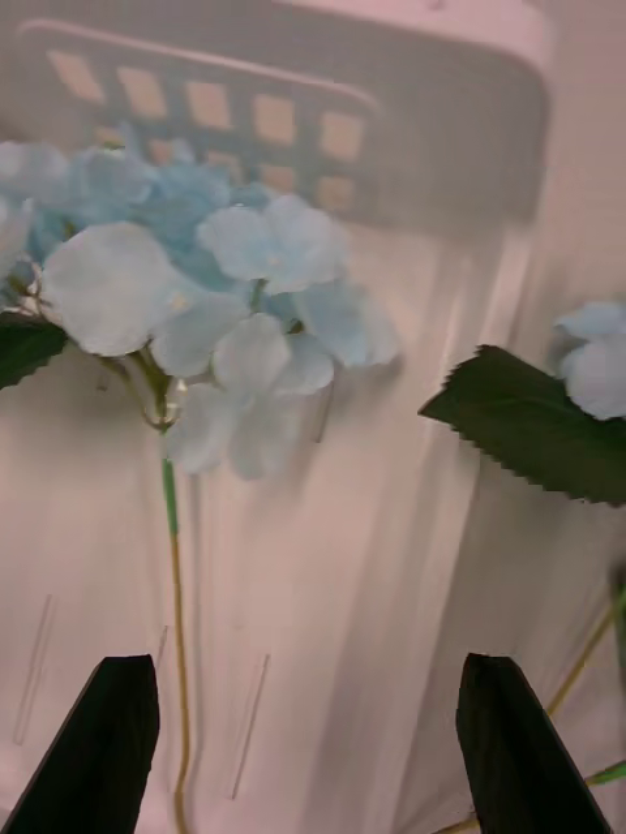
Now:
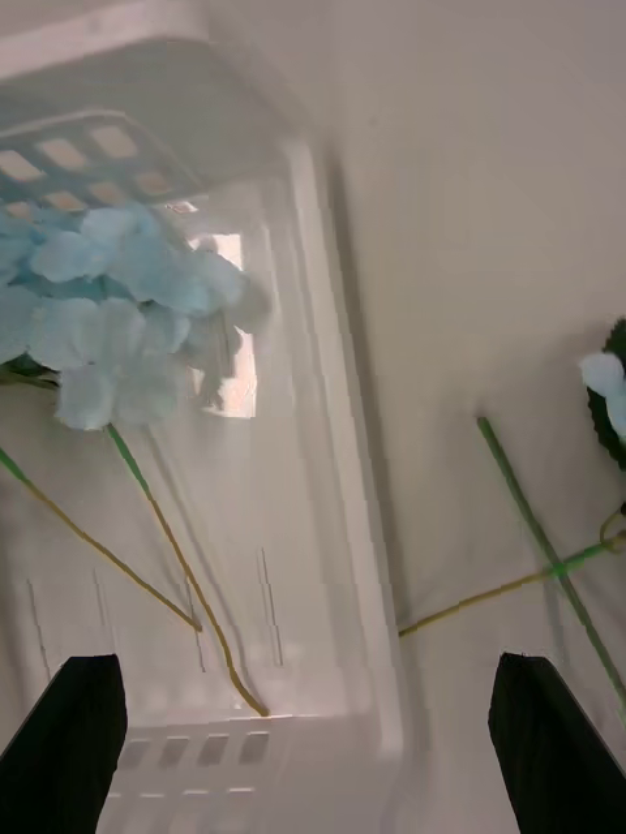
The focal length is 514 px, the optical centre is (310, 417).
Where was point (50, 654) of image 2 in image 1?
out of view
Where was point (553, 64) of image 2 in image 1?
out of view
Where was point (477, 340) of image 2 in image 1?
out of view
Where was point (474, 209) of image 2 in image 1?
out of view
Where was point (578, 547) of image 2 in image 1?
out of view
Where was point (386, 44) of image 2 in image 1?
out of view
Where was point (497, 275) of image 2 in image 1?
out of view
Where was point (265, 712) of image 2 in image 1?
out of view
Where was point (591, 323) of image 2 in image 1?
out of view
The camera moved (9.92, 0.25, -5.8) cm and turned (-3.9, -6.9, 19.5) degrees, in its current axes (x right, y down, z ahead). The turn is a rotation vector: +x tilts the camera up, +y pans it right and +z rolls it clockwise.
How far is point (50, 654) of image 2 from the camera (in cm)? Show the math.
Match in image 1: out of view, so can't triangulate
Estimated depth: about 33.2 cm
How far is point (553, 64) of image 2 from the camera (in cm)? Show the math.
Match in image 1: out of view, so can't triangulate
Estimated depth: about 27.0 cm
